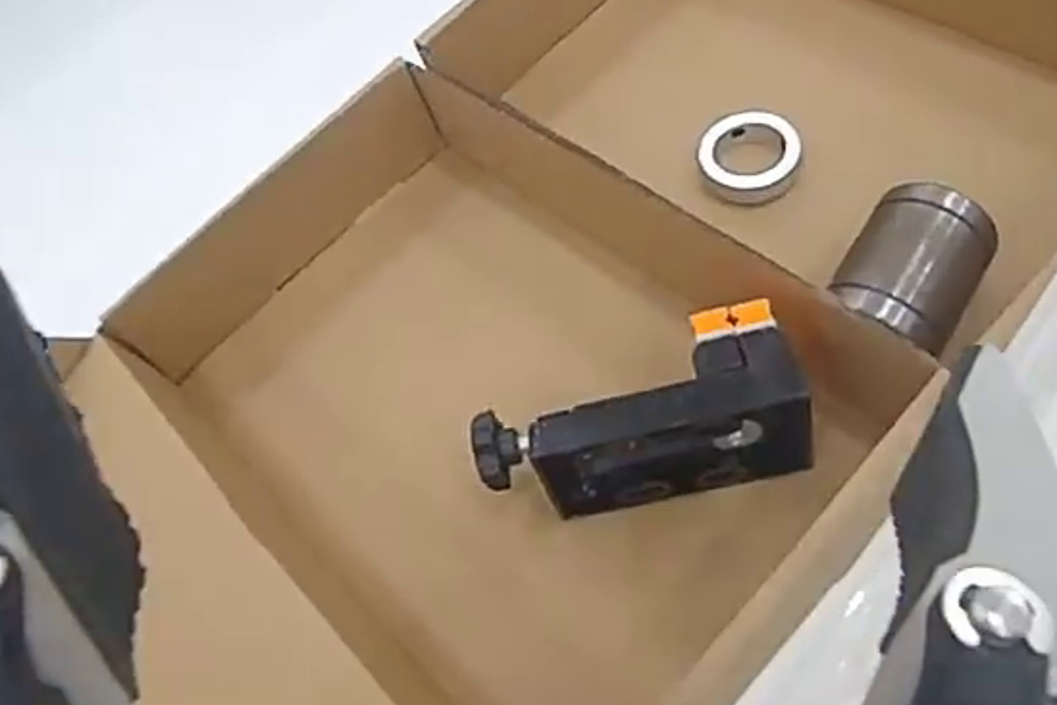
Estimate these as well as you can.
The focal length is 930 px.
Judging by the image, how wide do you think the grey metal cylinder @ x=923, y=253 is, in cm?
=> 4.8 cm.
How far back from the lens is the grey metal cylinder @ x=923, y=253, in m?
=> 0.358 m.
